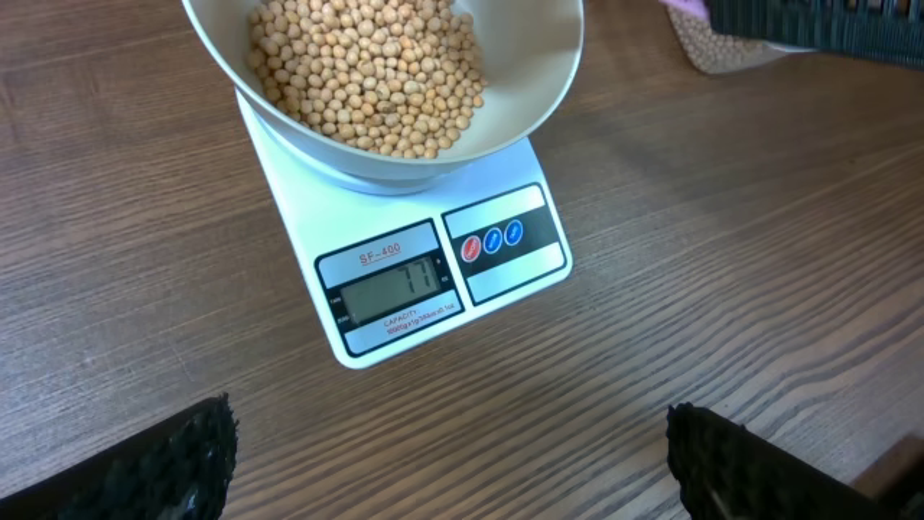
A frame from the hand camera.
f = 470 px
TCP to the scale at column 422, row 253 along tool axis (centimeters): 16.3
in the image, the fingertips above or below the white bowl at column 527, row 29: below
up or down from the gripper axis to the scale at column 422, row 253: down
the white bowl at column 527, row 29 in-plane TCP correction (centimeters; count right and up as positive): [+3.4, +7.4]
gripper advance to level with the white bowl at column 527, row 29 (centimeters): 20.2
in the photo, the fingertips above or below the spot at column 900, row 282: below
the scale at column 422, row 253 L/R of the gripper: left
